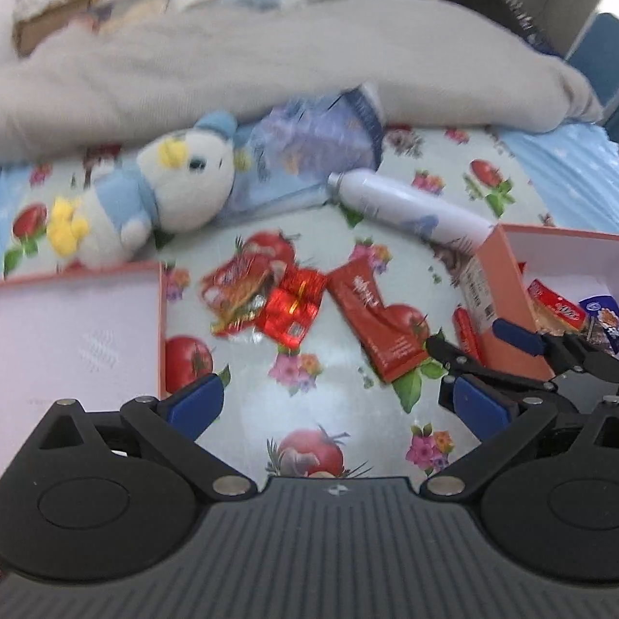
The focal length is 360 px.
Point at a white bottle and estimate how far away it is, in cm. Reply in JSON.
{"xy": [392, 202], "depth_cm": 46.3}
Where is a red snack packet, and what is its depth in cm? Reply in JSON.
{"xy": [392, 351], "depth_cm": 40.1}
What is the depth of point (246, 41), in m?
0.550
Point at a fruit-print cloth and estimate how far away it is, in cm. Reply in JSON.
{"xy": [314, 412], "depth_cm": 36.8}
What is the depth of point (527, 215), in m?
0.572
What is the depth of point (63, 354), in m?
0.331
